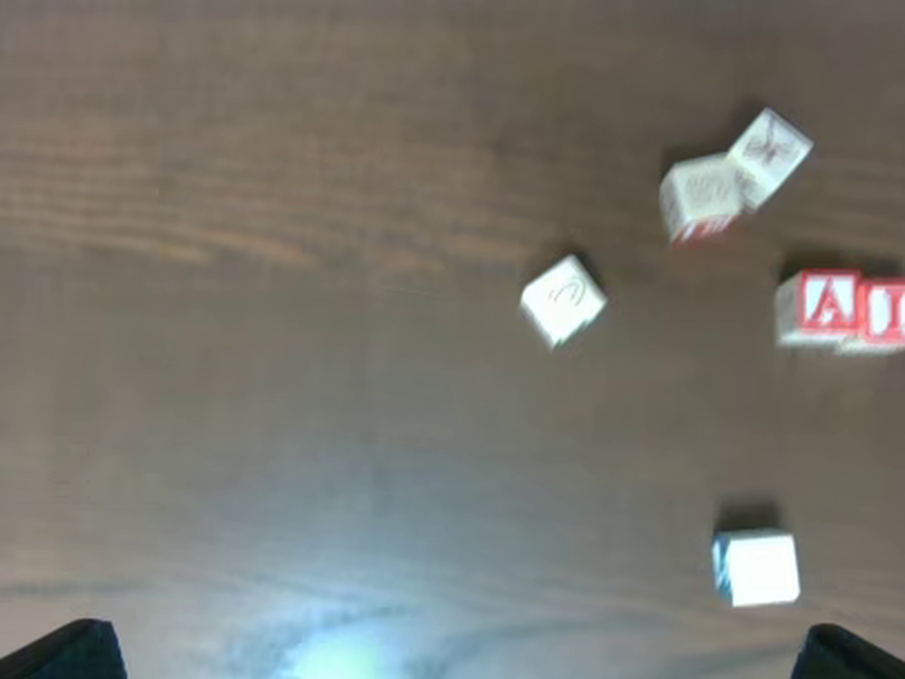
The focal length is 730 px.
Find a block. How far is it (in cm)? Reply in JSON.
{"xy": [561, 300], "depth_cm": 36.1}
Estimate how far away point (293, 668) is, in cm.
38.7
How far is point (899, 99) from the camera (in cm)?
38.6
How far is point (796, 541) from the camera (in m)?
0.37
